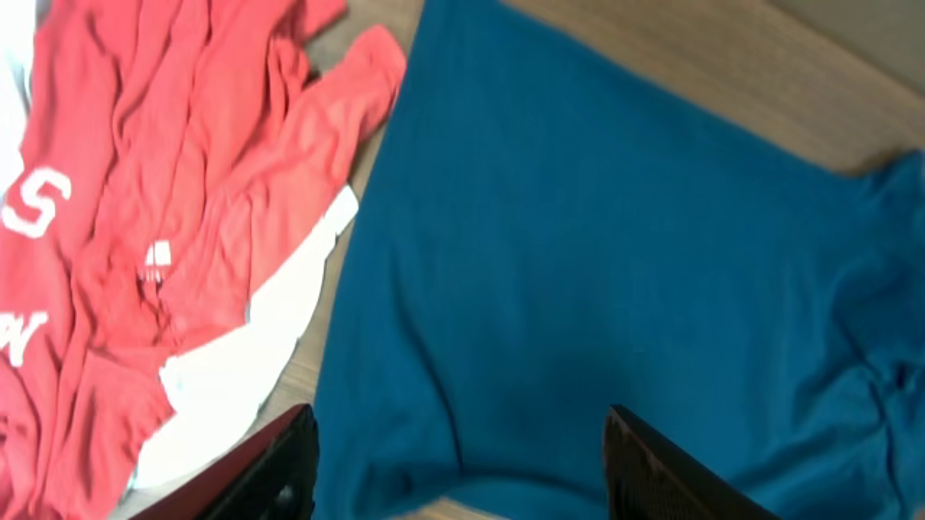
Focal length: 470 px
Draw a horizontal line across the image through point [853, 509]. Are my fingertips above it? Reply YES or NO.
YES.

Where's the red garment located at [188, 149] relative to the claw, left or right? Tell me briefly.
Confirmed: left.

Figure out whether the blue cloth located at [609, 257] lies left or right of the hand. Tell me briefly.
Right!

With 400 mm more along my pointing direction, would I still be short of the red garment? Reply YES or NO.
NO

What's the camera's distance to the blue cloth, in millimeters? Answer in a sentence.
It's roughly 459 mm from the lens.

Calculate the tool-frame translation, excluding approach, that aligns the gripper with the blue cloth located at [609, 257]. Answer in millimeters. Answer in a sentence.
You'd move 143 mm right and 127 mm down.

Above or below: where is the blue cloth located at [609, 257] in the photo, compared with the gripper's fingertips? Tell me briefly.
In the photo, the blue cloth located at [609, 257] is above the gripper's fingertips.

